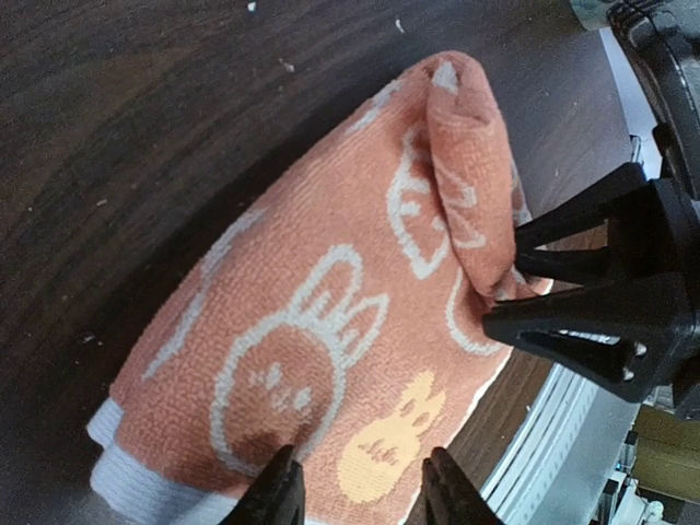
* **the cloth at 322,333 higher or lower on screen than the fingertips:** higher
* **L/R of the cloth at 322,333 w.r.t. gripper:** left
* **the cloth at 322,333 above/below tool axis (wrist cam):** 30 millimetres up
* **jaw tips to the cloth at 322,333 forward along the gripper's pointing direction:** 22 millimetres
